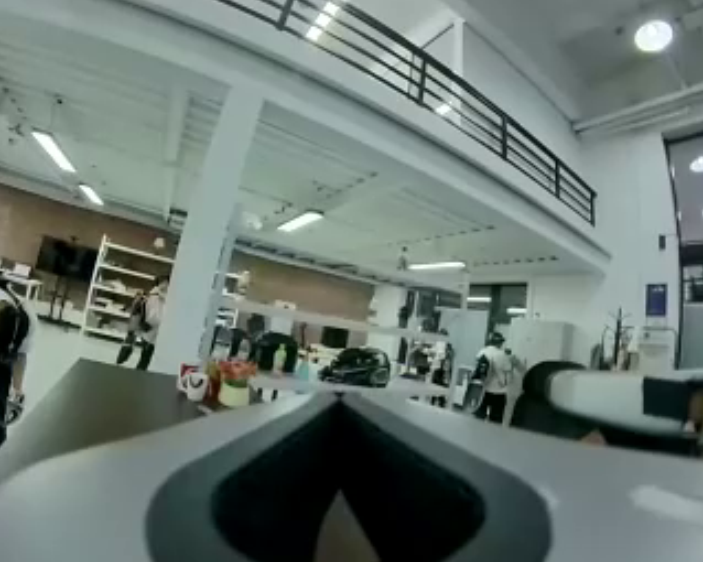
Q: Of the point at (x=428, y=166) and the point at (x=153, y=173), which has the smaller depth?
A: the point at (x=428, y=166)
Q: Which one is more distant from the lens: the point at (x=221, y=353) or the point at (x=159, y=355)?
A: the point at (x=221, y=353)
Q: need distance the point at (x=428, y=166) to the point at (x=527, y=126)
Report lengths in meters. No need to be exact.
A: around 2.4m
